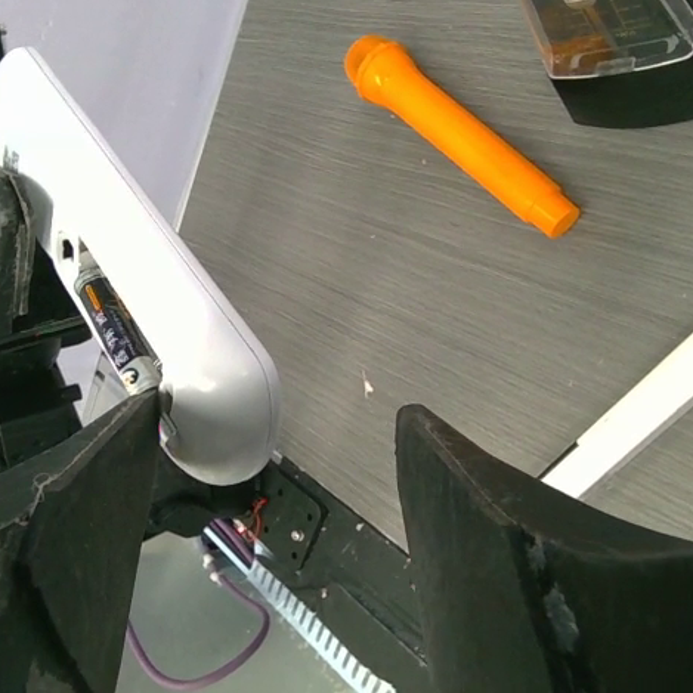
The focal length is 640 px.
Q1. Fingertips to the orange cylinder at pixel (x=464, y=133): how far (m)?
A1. ~0.367 m.

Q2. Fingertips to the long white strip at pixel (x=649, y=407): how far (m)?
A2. ~0.298 m.

